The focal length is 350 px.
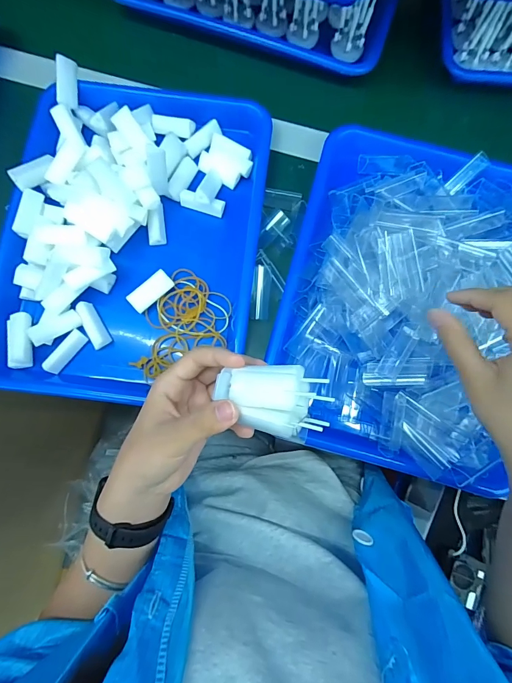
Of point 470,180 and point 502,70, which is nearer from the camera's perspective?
point 470,180

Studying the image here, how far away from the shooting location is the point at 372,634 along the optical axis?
24.0cm

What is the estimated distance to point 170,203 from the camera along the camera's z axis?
1.242ft

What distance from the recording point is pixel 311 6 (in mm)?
393

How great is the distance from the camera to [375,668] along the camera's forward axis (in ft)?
0.716

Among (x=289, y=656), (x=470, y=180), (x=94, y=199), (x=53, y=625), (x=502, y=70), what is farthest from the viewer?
(x=502, y=70)

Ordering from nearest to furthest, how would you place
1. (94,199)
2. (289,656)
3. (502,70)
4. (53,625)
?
(289,656)
(53,625)
(94,199)
(502,70)

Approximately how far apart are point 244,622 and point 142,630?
0.229 feet

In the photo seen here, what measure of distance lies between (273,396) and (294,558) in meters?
0.202

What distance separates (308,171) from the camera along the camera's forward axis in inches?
15.66

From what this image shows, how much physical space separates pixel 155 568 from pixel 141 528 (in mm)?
30

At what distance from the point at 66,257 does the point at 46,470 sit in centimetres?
51.9

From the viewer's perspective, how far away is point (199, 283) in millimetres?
366

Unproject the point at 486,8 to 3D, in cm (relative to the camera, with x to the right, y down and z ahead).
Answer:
(26.1, -37.7, 40.2)

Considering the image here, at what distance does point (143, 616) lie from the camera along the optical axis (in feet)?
0.711

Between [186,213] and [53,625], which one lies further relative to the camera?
[186,213]

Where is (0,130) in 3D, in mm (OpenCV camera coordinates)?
(-293, -242, 407)

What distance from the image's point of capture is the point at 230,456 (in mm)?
493

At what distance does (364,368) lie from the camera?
33.7 cm

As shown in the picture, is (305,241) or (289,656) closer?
(289,656)

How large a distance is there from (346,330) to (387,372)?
5.5 cm

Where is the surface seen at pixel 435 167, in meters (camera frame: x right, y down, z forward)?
(0.193, -0.187, 0.382)

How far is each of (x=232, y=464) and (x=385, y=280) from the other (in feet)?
1.028
